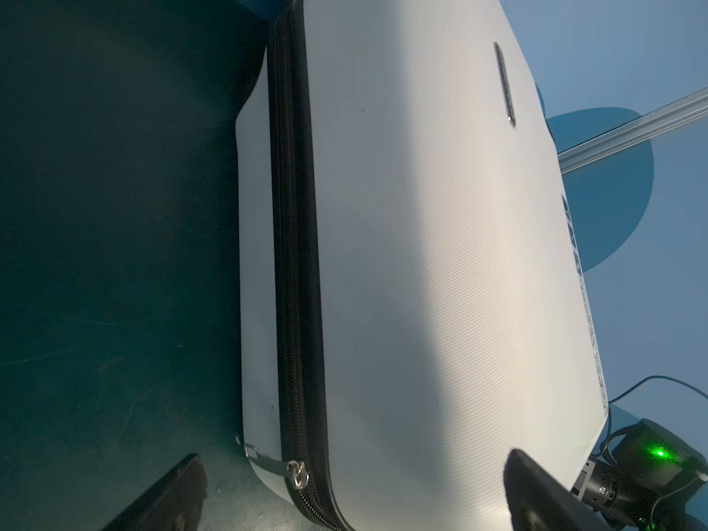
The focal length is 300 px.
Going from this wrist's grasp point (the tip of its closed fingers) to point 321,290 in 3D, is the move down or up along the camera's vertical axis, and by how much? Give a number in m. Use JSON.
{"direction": "up", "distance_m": 0.044}

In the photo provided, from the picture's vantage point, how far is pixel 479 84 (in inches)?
5.93

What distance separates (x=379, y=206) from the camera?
0.415 feet

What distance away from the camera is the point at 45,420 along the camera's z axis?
0.167m

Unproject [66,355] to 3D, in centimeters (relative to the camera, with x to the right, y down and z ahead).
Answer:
(-17.5, 5.1, 17.9)

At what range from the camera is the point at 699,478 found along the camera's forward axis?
1.035ft

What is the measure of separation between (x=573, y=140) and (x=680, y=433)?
60.5cm

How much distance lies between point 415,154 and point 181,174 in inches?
8.36

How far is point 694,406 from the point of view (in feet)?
1.792

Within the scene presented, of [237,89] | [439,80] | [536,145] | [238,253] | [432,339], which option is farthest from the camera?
[237,89]

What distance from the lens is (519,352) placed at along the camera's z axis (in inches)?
5.00

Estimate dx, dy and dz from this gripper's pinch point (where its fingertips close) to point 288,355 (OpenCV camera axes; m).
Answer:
(-0.035, -0.010, 0.067)

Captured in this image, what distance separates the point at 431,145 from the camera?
5.00 inches

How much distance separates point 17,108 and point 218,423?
23.4cm

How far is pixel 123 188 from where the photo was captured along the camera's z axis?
8.66 inches

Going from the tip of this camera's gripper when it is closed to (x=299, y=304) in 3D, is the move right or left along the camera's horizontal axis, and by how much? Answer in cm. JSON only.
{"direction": "left", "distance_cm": 2.8}

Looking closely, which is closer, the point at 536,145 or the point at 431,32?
the point at 431,32

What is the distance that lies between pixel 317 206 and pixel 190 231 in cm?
15.4

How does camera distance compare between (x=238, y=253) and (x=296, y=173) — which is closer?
(x=296, y=173)

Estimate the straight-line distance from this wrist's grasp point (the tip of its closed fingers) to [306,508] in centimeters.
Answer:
9.0

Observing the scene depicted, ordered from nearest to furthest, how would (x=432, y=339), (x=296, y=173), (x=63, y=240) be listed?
(x=432, y=339), (x=296, y=173), (x=63, y=240)

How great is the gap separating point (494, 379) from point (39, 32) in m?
0.339

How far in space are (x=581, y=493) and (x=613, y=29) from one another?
59.9cm

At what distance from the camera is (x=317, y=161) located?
0.150m

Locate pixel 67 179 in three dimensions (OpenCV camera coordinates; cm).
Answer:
(-18.9, -5.3, 19.9)

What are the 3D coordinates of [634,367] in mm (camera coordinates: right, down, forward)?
(592, 201, 611)

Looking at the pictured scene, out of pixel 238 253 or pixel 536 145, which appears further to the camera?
pixel 238 253
